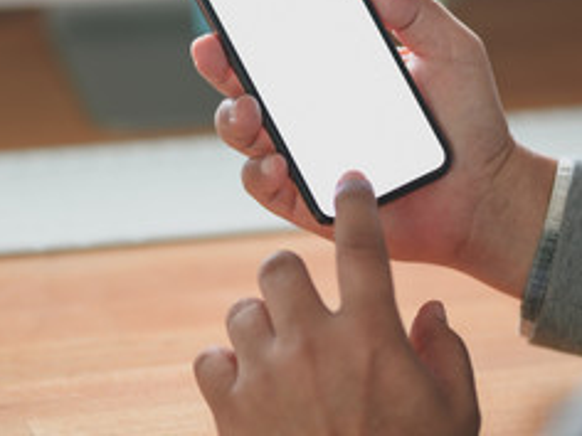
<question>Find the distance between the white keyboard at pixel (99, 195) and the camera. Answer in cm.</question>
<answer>It's roughly 142.2 cm from the lens.</answer>
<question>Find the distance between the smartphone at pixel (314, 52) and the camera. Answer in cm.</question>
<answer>It's roughly 124.7 cm from the lens.</answer>
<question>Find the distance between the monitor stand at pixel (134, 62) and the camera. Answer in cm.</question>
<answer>It's roughly 159.7 cm from the lens.</answer>
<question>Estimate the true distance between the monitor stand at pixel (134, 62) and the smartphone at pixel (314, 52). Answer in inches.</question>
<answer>I'd say 14.3 in.</answer>
